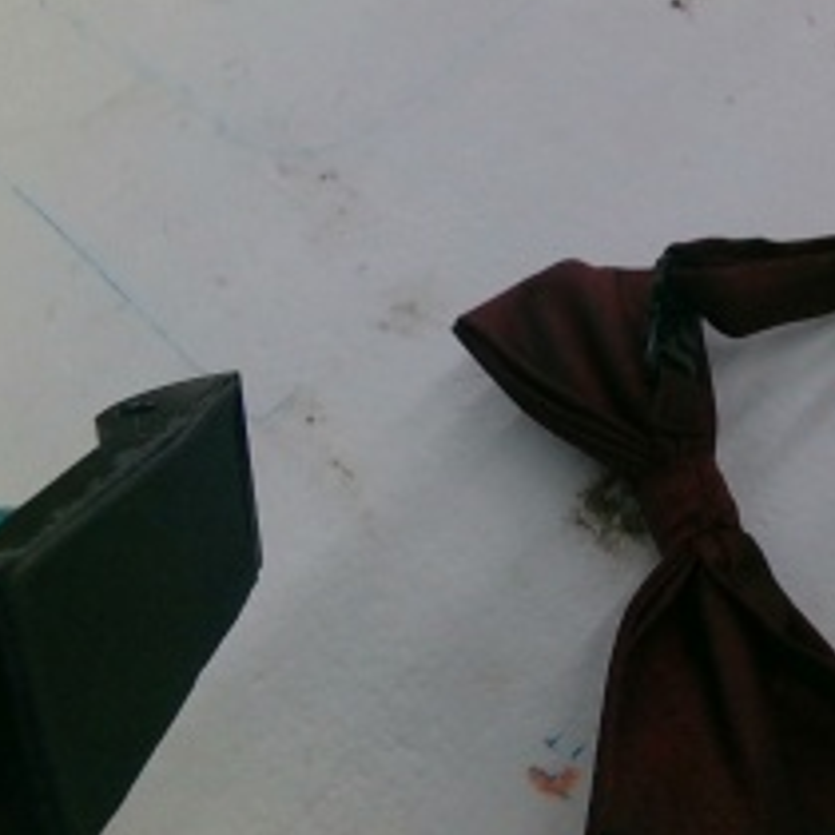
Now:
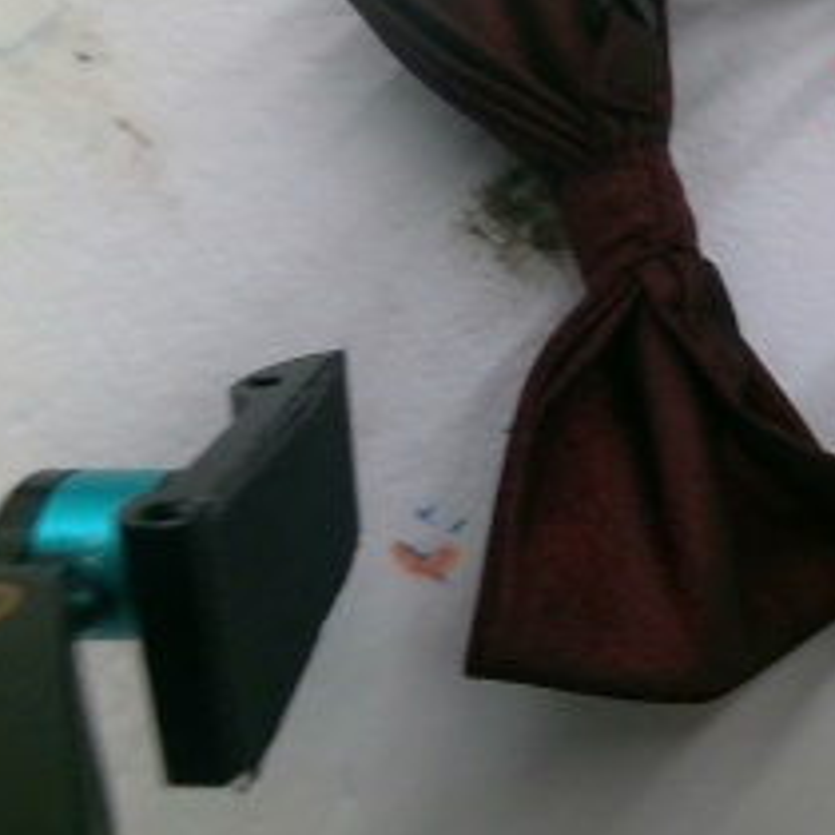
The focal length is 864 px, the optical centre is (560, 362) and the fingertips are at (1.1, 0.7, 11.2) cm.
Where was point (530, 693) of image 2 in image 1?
out of view
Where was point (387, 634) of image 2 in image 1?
out of view
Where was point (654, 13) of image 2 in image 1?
[694, 364]
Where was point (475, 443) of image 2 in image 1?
[587, 684]
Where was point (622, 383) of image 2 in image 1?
[689, 627]
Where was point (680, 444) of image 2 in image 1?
[736, 670]
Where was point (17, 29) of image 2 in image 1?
[269, 405]
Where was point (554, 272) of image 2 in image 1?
[640, 549]
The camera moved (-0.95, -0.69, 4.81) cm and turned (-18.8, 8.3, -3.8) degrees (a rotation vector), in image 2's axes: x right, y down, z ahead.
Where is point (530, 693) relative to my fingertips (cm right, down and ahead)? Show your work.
In image 1: out of view, so can't triangulate
Estimated depth ≈ 11.8 cm
Right of the camera = (x - centre x) × depth / focal length = (530 - 560) × 11.8 / 864 = -0.4 cm
Down from the camera = (y - centre y) × depth / focal length = (693 - 362) × 11.8 / 864 = 4.5 cm
Offset = (right, down, depth) - fingertips = (-0.4, 4.5, 11.8) - (1.1, 0.7, 11.2) = (-1.5, 3.8, 0.6) cm
Would closing now pinch that exact spot? no
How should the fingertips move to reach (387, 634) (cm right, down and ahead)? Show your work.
In image 1: out of view, so can't triangulate
Estimated depth ≈ 12.0 cm
Right of the camera = (x - centre x) × depth / focal length = (387 - 560) × 12.0 / 864 = -2.4 cm
Down from the camera = (y - centre y) × depth / focal length = (634 - 362) × 12.0 / 864 = 3.8 cm
Offset = (right, down, depth) - fingertips = (-2.4, 3.8, 12.0) - (1.1, 0.7, 11.2) = (-3.5, 3.1, 0.8) cm
Would closing now pinch that exact spot? no
